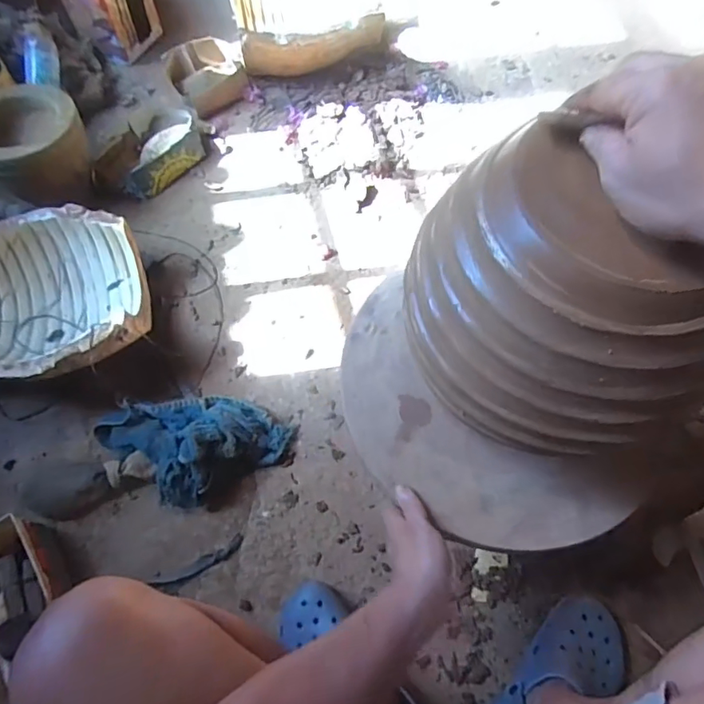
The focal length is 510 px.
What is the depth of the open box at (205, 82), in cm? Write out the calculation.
Endpoints: (187, 41), (225, 108)
Physical size: about 19.1 cm
Apparent size = sqrt((225 - 187)^2 + (108 - 41)^2) = 77 px
Distance = focal length * physical size / apparent size = 510 * 19.1 / 77 = 126.5 cm
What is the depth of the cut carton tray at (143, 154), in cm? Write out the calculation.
Endpoints: (102, 191), (195, 116)
Physical size: about 27.2 cm
Apparent size = sqrt((195 - 102)^2 + (191 - 116)^2) = 119 px
Distance = focal length * physical size / apparent size = 510 * 27.2 / 119 = 116.6 cm
